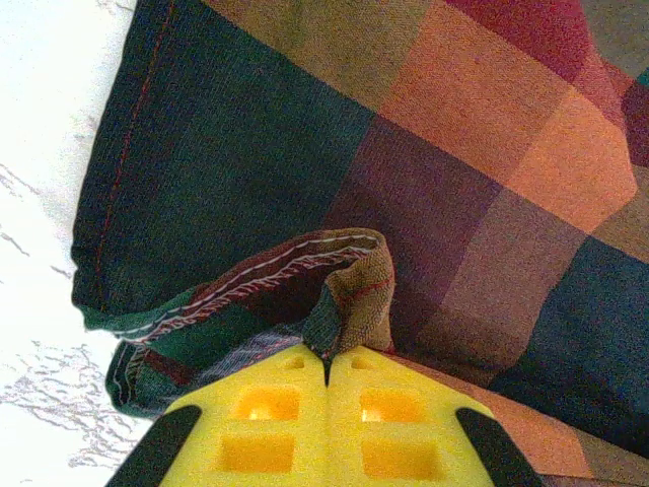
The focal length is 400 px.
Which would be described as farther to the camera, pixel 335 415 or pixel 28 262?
pixel 28 262

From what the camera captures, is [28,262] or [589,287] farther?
[589,287]

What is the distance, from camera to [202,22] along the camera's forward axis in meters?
0.112

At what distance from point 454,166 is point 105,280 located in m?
0.119

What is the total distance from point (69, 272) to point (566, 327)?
0.186 metres

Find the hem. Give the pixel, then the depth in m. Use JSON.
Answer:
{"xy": [350, 294], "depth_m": 0.097}

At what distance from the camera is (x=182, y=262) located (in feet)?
0.418

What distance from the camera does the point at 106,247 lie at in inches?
4.87

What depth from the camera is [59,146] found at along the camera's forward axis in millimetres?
117

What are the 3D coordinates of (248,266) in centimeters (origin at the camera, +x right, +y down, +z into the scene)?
(-2.2, 0.7, 11.6)

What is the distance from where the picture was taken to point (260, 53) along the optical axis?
117 millimetres

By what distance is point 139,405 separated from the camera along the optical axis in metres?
0.123

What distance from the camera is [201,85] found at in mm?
116

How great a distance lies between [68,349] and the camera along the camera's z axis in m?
0.131

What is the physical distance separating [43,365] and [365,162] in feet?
0.411

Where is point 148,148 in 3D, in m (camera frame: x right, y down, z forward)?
(-0.053, -0.028, 0.119)

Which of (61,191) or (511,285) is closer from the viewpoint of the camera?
(61,191)

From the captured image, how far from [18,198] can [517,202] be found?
162 millimetres
